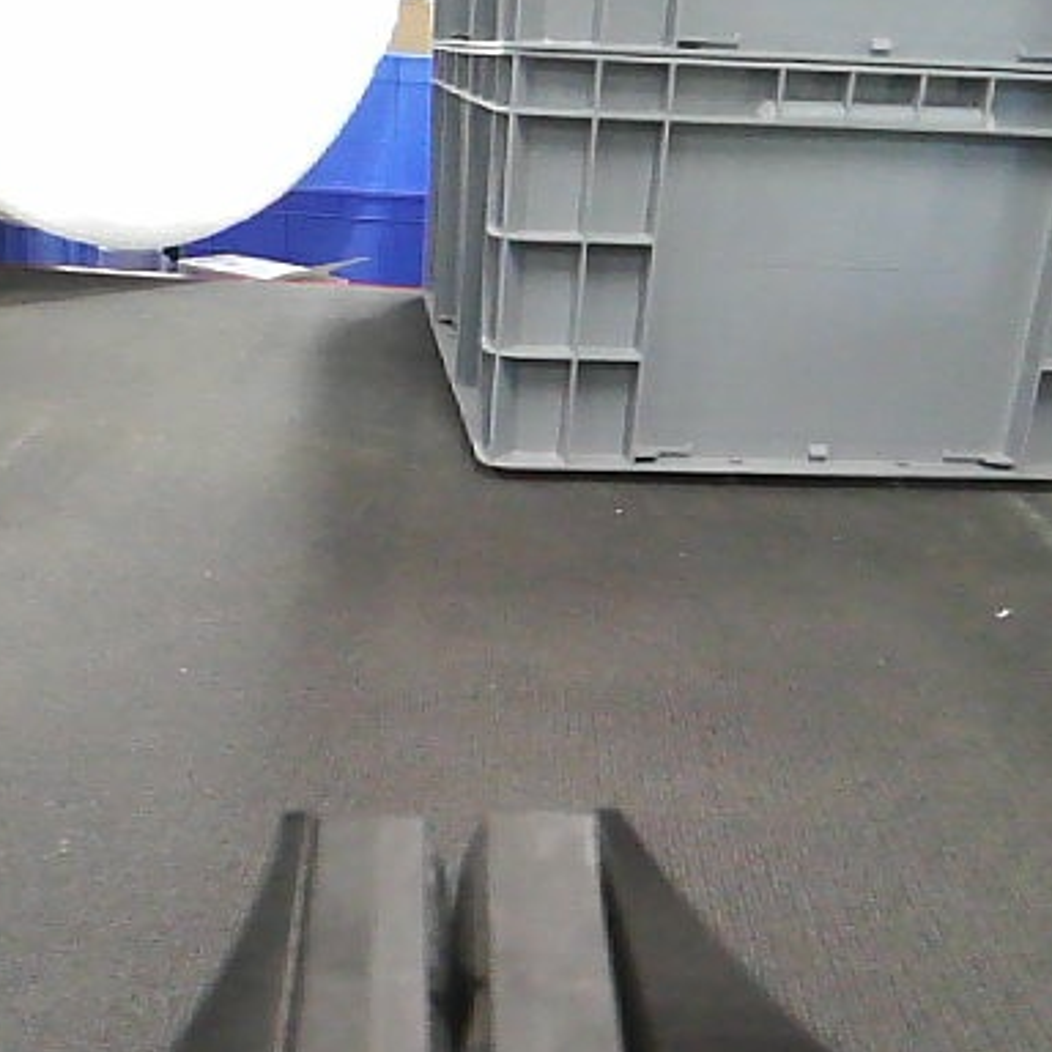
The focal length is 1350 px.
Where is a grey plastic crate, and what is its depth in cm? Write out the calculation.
Position in the image: (836, 198)
Edges: (818, 472), (834, 69)
Size in pixels = √((834 − 818)² + (472 − 69)²) = 403 px
Actual size ≈ 22.1 cm
Depth = focal length × actual size ÷ size in pixels = 1350 × 22.1 ÷ 403 = 74.0 cm
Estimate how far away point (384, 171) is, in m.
1.588
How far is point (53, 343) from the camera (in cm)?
105.2
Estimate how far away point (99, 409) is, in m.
0.889
